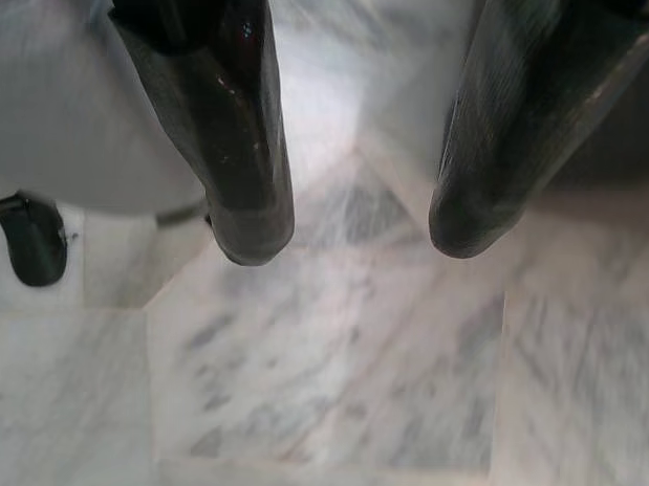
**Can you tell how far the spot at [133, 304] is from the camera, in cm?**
59cm

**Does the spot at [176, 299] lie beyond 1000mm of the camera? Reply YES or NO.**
NO

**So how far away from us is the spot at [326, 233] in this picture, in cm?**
63cm

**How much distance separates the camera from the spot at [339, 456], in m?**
0.61m

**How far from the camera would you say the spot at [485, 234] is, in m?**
0.09m

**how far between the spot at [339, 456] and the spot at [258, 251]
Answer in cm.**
61cm

